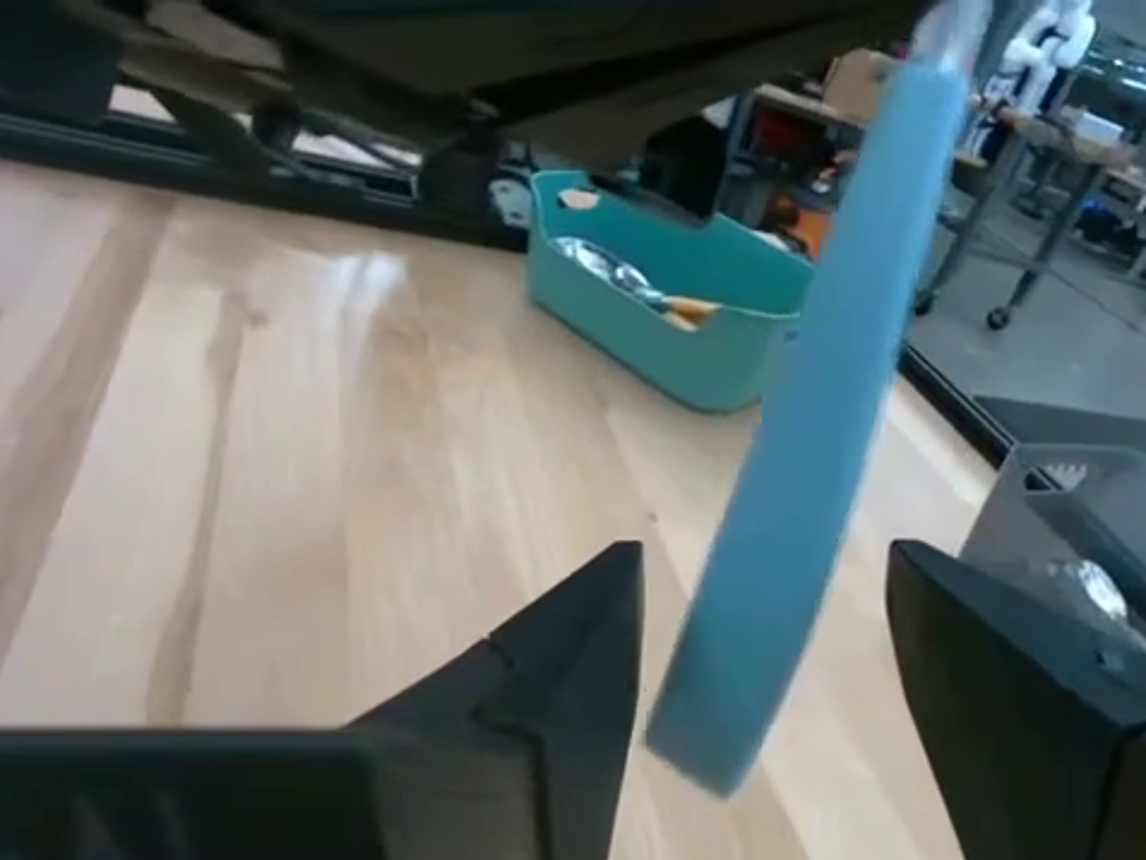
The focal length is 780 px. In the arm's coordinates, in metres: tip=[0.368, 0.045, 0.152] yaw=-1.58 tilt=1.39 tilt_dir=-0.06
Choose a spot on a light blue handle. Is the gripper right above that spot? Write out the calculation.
Light blue handle: at (818, 383)
Where the gripper would land: (765, 567)
Gap right in the image ≈ -0.003 m
Gap up in the image ≈ 0.002 m
Image right, in the arm's axes = (cos(yaw), sin(yaw)) = (cos(-1.58), sin(-1.58)) = (-0.009, -1.000)
Image up, in the arm's axes = (-sin(yaw), cos(yaw)) = (1.000, -0.009)
Move = gap right × image right + gap up × image up = -0.003 × (-0.009, -1.000) + 0.002 × (1.000, -0.009) = (0.002, 0.003) m
New position = tip + move = (0.368, 0.045) + (0.002, 0.003) = (0.370, 0.048) m
Length of the move = √(0.002² + 0.003²) = 0.004 m
Lined up (within 0.02 m)? 0.004 < 0.02, so yes
